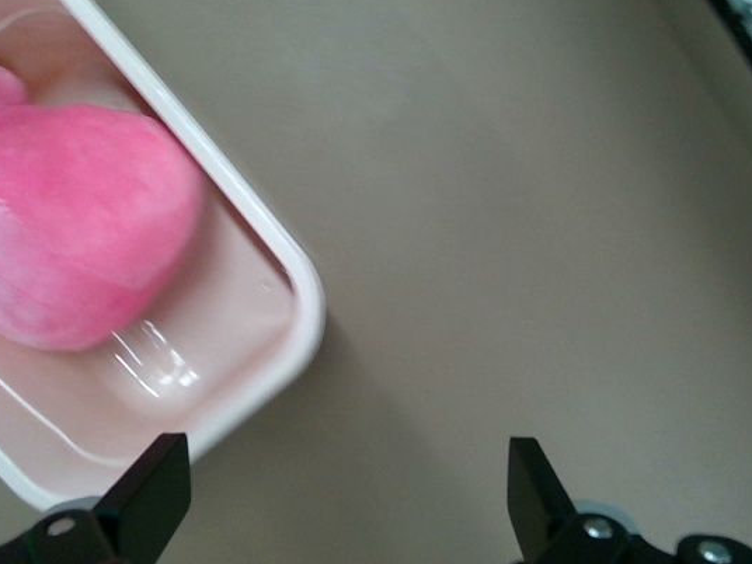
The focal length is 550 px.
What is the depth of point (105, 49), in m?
0.345
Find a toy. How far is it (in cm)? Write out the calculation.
Location: (73, 202)
Edges: (1, 333), (79, 103)
Size in the image = √((79 - 1)² + (333 - 103)²) = 243 px
Physical size ≈ 17.3 cm
Depth = focal length · physical size / size in the image = 550 · 17.3 / 243 = 39.2 cm
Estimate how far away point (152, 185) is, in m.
0.378
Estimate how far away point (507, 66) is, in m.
0.484
